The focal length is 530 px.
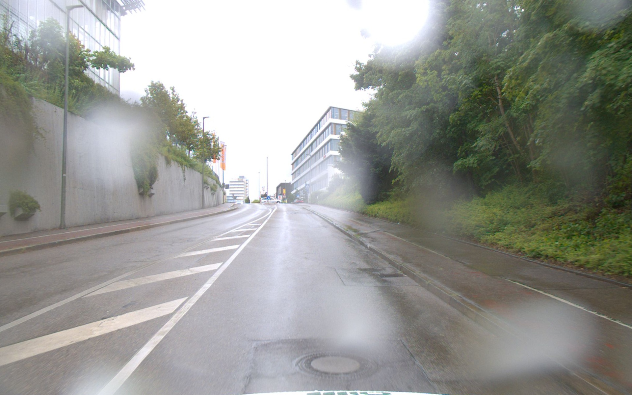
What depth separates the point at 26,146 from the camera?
1770cm

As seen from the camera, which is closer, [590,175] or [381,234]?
[590,175]

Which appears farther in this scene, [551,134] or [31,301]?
[551,134]

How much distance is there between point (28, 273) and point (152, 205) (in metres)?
22.2

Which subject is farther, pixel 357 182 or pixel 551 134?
pixel 357 182

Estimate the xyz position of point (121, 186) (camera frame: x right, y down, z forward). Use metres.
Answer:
(-10.06, -0.39, 26.80)

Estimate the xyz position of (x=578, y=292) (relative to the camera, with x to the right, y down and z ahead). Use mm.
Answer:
(3695, 1341, 7623)

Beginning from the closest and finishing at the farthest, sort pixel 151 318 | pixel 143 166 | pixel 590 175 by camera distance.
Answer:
1. pixel 151 318
2. pixel 590 175
3. pixel 143 166

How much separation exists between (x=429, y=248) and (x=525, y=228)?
99.7 inches

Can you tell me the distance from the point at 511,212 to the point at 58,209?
16.1 m

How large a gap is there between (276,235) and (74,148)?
9.19 m

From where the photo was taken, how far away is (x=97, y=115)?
25367 mm

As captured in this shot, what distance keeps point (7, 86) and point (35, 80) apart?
3.70 meters

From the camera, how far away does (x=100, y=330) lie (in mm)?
5986

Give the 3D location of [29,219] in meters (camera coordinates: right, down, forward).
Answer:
(-9.77, 0.81, 17.78)

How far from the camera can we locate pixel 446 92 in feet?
68.6

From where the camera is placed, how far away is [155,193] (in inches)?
1250

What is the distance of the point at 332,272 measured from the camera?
1070cm

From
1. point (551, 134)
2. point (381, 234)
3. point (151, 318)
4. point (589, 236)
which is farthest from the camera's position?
point (381, 234)

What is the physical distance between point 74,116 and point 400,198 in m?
18.7

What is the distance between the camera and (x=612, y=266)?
9.17 metres

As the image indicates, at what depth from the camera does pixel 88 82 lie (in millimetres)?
26316

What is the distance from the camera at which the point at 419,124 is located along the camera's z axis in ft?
71.4
